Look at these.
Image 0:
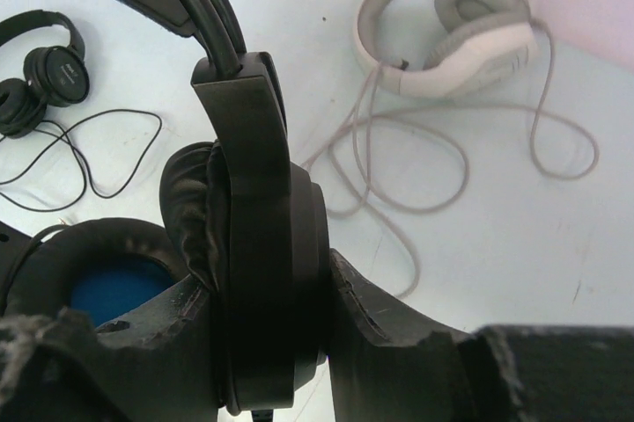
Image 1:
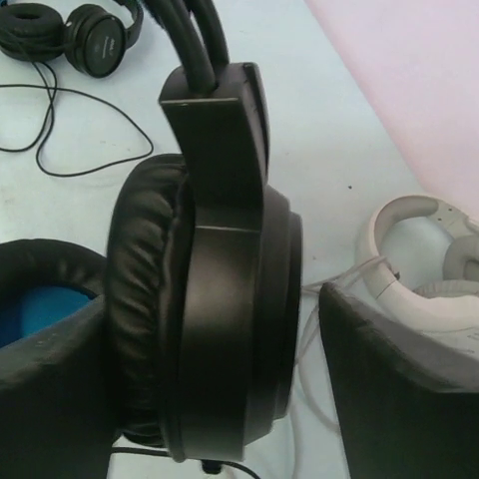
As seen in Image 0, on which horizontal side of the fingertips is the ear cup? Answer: left
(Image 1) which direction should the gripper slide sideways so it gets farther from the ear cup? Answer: right
